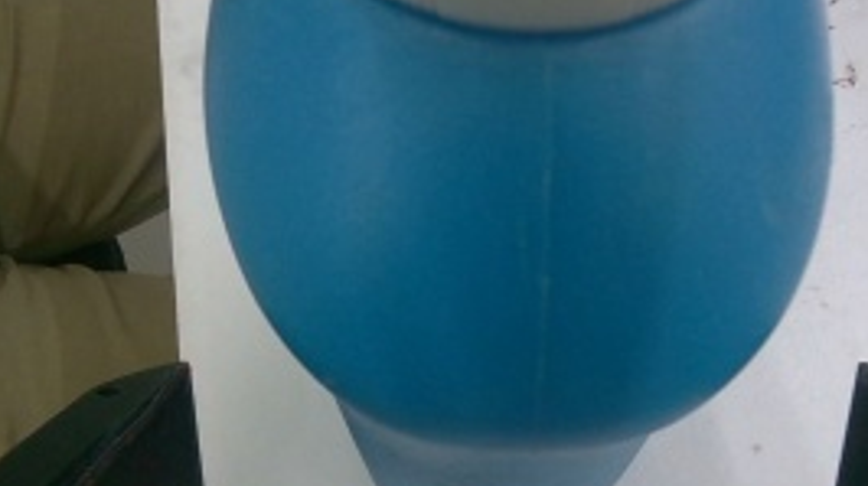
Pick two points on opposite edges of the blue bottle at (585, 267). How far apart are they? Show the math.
Physical size ≈ 4.2 cm
Edge pixels: (243, 267), (804, 267)
Apparent size = 804 - 243 = 561 px
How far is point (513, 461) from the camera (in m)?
0.06
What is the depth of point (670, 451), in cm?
20.9
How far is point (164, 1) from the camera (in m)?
0.27
